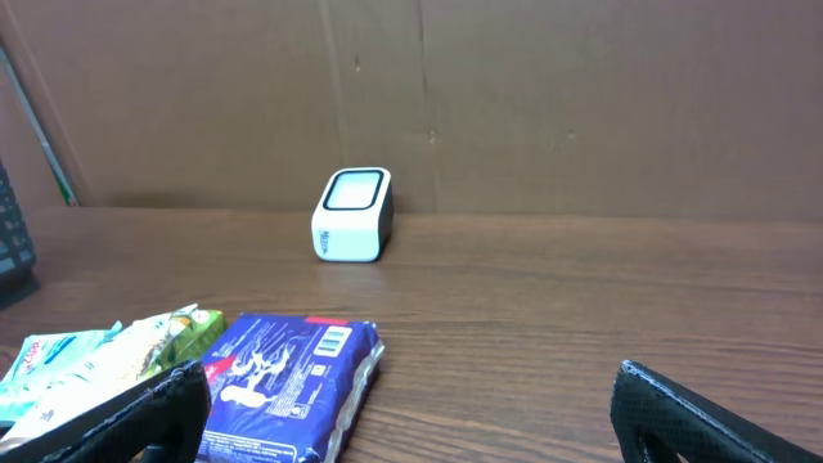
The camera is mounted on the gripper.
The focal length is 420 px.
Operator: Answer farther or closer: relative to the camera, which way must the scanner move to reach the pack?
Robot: closer
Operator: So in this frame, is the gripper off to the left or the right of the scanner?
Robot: right
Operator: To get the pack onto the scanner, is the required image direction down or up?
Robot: up
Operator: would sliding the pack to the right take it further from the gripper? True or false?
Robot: false
